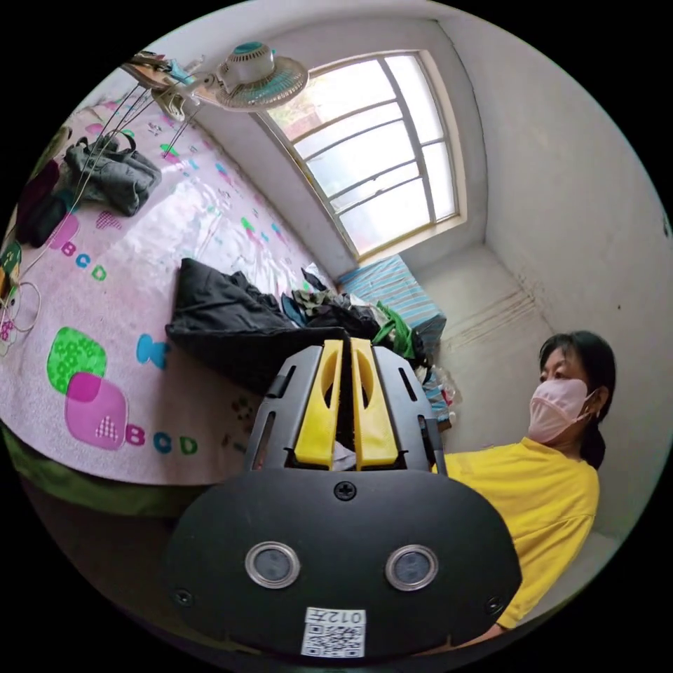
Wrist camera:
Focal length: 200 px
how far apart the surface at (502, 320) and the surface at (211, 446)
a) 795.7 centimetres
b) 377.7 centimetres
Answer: b) 377.7 centimetres
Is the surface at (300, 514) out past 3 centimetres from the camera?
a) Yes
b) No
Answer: a) Yes
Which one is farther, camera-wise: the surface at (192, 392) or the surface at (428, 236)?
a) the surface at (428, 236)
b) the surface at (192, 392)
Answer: a) the surface at (428, 236)
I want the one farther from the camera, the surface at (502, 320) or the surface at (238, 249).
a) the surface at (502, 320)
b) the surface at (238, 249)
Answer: a) the surface at (502, 320)
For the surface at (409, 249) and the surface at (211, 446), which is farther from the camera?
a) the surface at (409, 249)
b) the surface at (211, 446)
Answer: a) the surface at (409, 249)
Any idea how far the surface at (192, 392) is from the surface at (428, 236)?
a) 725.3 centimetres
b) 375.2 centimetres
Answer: b) 375.2 centimetres
